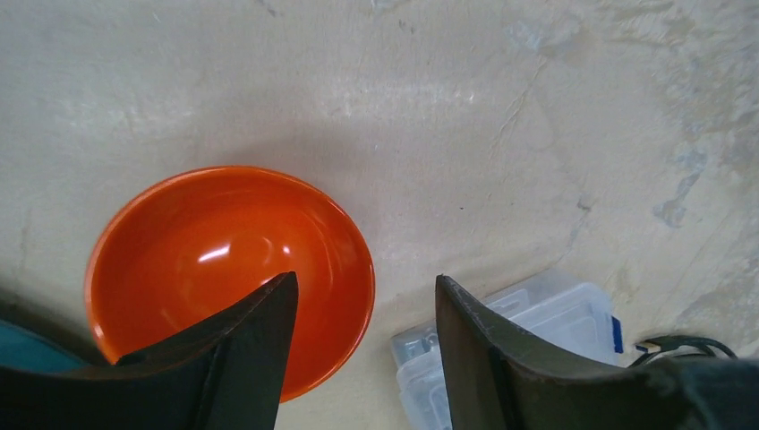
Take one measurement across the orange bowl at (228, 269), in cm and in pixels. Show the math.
Real size ≈ 10.9 cm
Edges: (95, 244), (373, 308)
Size in pixels = √((373 - 95)² + (308 - 244)²) = 285 px
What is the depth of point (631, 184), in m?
0.26
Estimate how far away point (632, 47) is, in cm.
22.9
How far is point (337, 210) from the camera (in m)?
0.15
